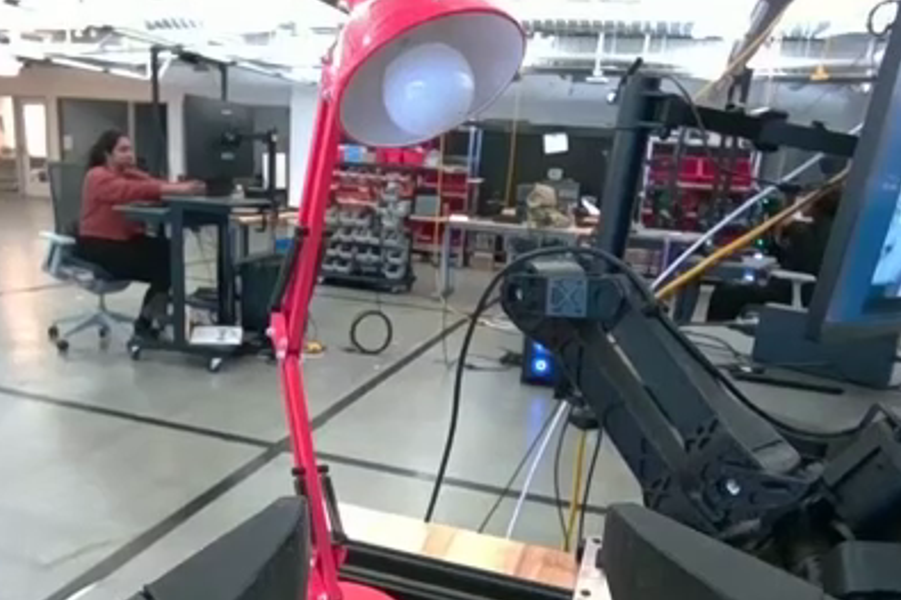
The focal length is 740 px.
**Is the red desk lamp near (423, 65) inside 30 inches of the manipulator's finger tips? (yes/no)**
Yes.

